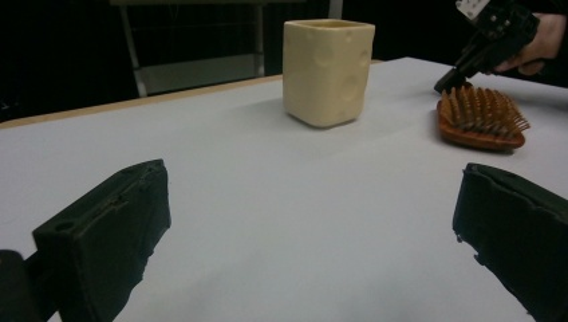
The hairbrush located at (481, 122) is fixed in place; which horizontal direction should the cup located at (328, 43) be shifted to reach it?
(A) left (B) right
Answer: (B)
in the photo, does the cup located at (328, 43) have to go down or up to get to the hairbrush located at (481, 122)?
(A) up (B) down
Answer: (B)
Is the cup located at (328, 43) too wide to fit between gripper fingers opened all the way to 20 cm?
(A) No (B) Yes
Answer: (A)
